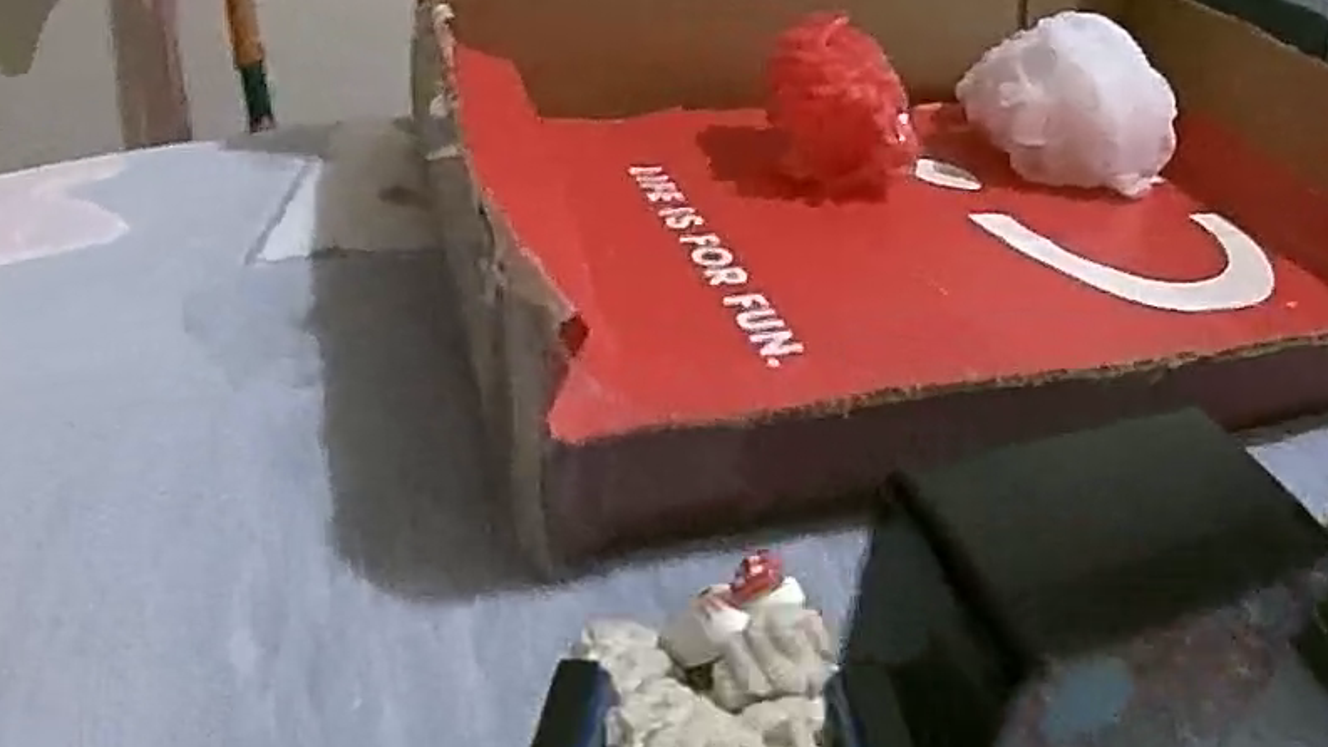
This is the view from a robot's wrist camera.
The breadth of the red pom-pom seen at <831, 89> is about 5 cm.
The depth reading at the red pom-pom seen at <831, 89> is 34 cm.
